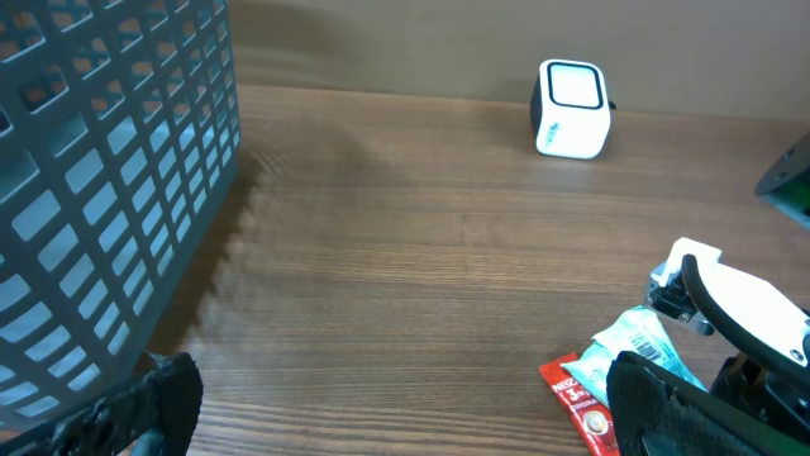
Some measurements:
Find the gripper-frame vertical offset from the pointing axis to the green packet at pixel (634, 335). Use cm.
down: 13.3
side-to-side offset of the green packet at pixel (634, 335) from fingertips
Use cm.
right: 17.2
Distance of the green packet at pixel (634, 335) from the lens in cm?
30.5
